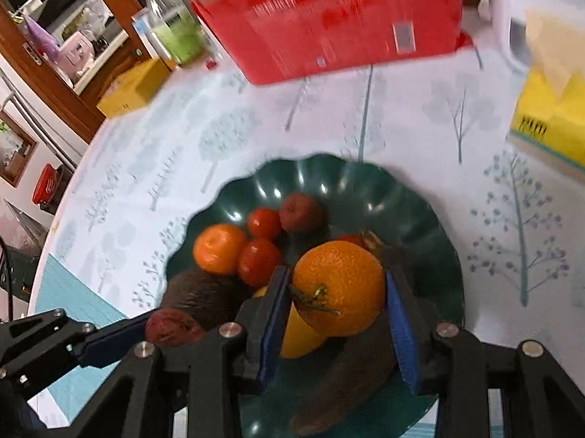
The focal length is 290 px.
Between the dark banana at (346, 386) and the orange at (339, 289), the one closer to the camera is the orange.
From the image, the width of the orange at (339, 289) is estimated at 1.5 inches.
